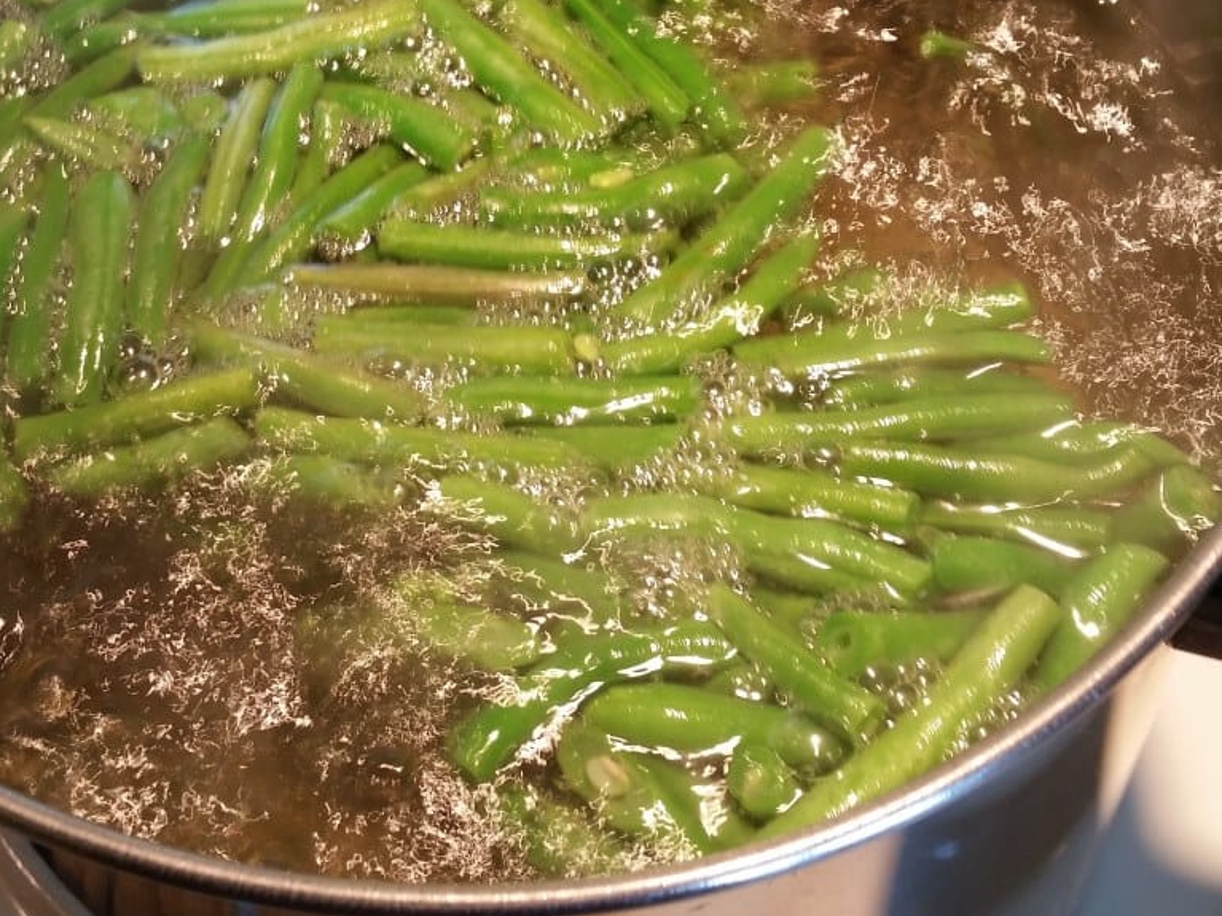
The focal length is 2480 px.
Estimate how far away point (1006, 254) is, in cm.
43.1
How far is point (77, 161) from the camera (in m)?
0.458
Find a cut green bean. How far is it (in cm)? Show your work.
Location: (939, 711)
Opposite edges: (783, 830), (1055, 606)
Size in pixels = √((1055 − 783)² + (830 − 606)²) = 352 px
True size ≈ 5.1 cm
Distance = focal length × true size ÷ size in pixels = 2480 × 5.1 ÷ 352 = 35.9 cm
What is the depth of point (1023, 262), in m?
0.429
